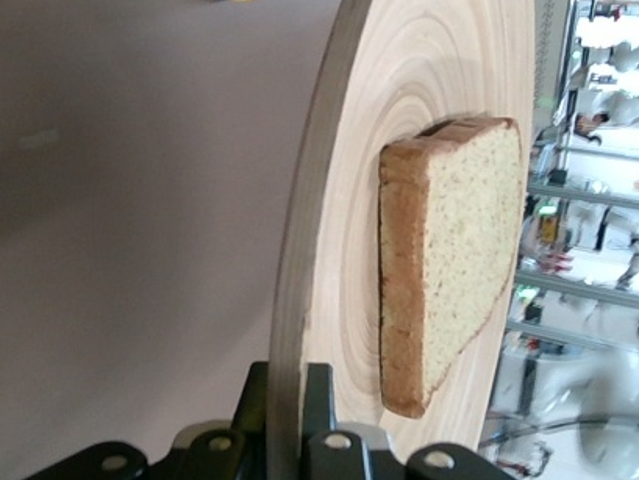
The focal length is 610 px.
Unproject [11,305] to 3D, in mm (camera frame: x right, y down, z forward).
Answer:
(-137, 29, 273)

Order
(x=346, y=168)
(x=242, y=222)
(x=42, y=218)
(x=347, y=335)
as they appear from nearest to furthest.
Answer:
(x=346, y=168)
(x=347, y=335)
(x=42, y=218)
(x=242, y=222)

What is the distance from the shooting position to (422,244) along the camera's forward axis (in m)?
0.233

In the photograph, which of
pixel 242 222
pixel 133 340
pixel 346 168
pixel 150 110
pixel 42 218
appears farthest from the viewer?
pixel 242 222

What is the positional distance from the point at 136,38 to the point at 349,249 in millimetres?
180

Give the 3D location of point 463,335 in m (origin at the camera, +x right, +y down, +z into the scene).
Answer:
(0.069, 0.045, 0.292)

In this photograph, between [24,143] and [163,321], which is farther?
[163,321]

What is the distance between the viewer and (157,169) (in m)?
0.347

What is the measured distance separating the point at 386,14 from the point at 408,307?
0.371 feet

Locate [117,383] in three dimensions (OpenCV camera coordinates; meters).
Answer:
(-0.114, 0.081, 0.352)

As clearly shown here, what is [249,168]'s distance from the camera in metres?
0.441

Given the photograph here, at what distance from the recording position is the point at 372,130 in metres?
0.215

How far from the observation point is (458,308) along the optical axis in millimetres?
278

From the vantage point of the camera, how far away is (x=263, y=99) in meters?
0.442

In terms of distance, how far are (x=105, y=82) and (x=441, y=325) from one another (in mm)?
199

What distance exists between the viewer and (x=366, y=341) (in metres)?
0.241

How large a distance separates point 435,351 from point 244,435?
0.490ft

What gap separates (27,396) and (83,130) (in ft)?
0.422

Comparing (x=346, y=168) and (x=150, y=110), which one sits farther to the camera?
(x=150, y=110)

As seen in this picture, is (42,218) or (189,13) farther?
(189,13)

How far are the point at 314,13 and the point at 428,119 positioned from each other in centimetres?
27.3

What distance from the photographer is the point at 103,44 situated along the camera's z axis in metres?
0.290

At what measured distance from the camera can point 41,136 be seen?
26.9 centimetres
